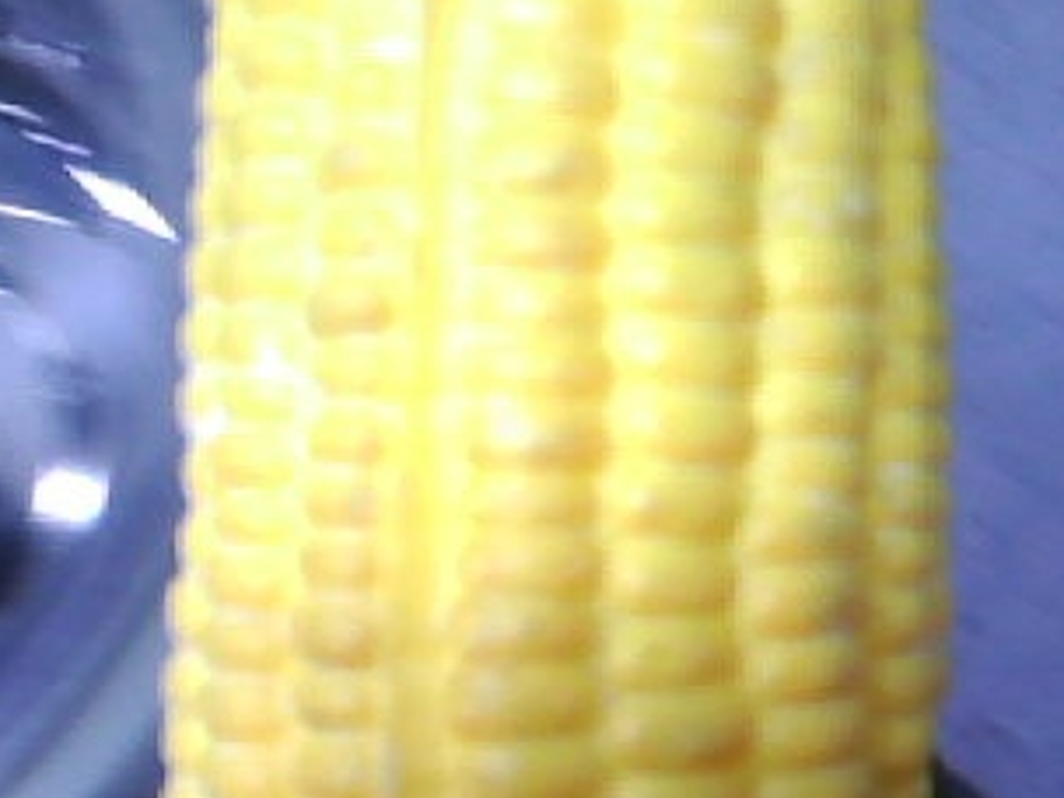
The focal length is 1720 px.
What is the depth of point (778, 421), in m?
0.089
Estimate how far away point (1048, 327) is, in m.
0.402
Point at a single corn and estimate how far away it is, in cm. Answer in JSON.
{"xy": [554, 530], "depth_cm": 8.4}
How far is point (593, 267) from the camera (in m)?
0.086
